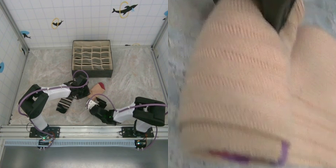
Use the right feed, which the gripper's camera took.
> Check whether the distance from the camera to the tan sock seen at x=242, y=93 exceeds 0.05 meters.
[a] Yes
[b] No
[a] Yes
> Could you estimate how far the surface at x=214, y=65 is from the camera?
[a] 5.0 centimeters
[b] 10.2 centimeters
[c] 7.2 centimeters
[b] 10.2 centimeters
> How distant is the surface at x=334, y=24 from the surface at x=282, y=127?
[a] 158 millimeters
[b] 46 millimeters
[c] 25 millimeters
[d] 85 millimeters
[a] 158 millimeters
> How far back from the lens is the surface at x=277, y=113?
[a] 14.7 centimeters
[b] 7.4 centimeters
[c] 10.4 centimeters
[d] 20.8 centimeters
[c] 10.4 centimeters
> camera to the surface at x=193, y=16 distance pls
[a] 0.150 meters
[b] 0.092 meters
[a] 0.150 meters
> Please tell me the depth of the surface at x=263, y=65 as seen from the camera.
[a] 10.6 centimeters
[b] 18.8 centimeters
[a] 10.6 centimeters
